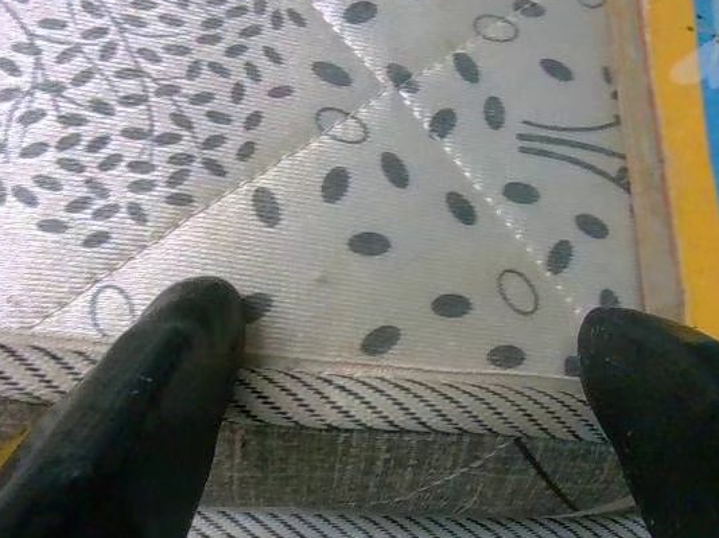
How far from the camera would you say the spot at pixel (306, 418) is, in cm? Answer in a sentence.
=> Looking through the camera, the spot at pixel (306, 418) is about 9.9 cm away.
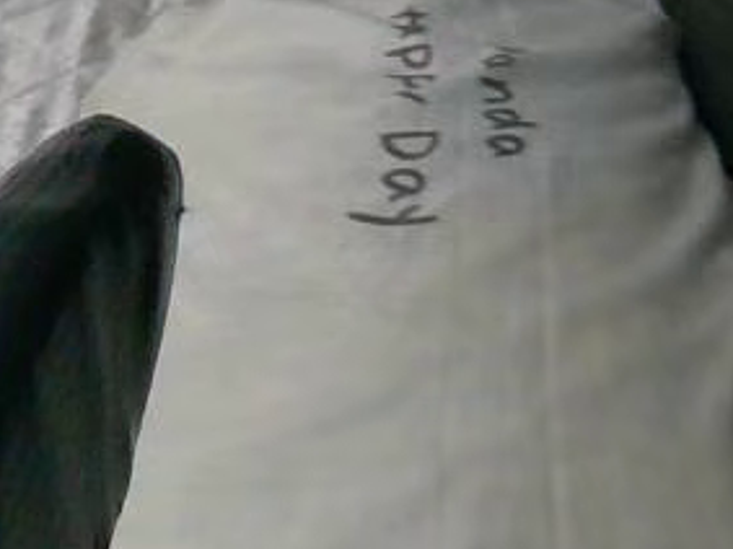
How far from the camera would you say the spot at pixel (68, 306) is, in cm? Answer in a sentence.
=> Looking through the camera, the spot at pixel (68, 306) is about 7.4 cm away.
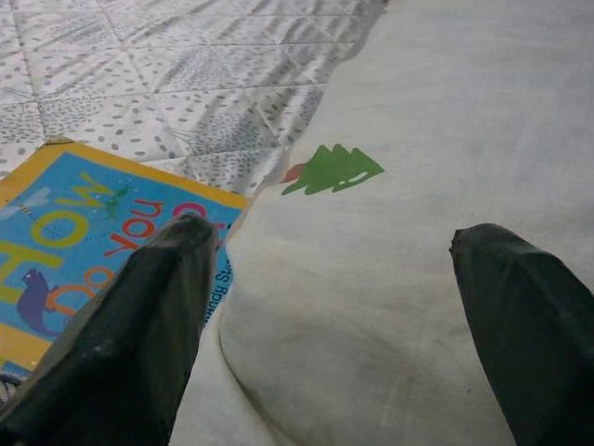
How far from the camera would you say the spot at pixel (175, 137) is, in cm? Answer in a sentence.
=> Looking through the camera, the spot at pixel (175, 137) is about 37.1 cm away.
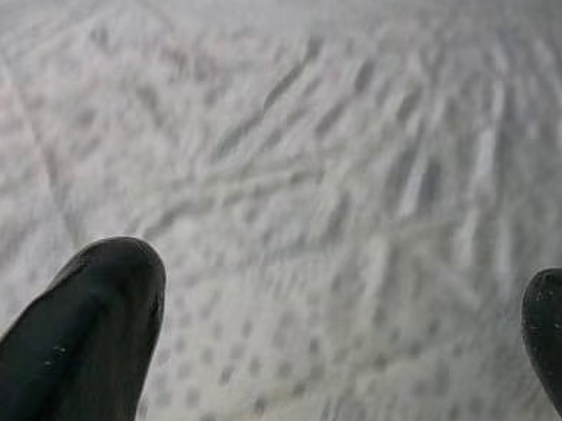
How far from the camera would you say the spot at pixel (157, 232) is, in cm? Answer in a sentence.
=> Looking through the camera, the spot at pixel (157, 232) is about 40.0 cm away.
